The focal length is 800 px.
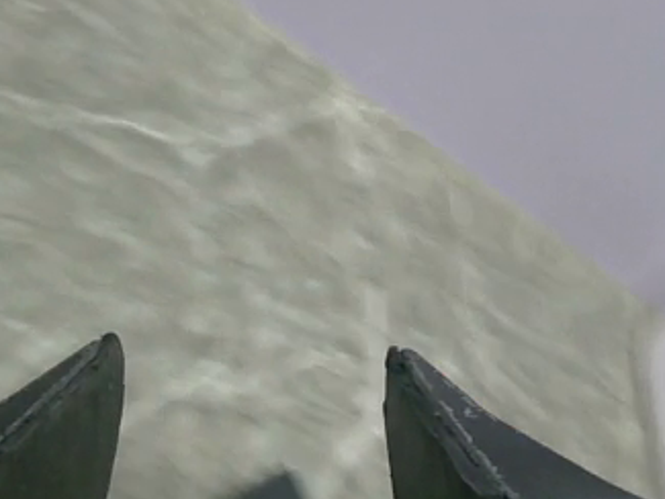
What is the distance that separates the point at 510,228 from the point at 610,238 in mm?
114

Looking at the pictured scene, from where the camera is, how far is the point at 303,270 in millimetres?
473

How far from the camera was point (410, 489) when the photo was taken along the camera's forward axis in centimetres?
12.4

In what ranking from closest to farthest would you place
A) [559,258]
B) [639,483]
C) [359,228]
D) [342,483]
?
[342,483] < [359,228] < [639,483] < [559,258]

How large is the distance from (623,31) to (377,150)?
0.604 ft

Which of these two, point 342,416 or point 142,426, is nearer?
point 142,426

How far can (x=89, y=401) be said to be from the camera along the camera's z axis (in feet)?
0.397

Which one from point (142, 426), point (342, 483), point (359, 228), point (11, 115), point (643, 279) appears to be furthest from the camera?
point (643, 279)

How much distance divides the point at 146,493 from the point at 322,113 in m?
0.306

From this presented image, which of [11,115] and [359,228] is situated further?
[359,228]

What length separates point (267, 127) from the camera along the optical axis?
0.511m

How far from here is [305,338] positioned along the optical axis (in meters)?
0.449

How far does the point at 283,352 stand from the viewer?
432 mm

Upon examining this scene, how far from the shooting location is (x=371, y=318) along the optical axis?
49.3cm

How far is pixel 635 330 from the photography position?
2.374 ft

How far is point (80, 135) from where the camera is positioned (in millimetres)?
408

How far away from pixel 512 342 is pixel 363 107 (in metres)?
0.203

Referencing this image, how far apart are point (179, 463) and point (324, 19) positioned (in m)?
0.338

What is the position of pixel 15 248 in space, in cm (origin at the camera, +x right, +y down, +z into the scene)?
(-14.3, 0.0, 35.3)

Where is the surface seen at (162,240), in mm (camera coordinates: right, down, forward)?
(-89, -5, 413)

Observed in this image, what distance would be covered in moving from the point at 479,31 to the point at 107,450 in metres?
0.490

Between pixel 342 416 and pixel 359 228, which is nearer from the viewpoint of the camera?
pixel 342 416

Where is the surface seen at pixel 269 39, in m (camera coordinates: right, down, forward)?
(-0.044, -0.145, 0.557)
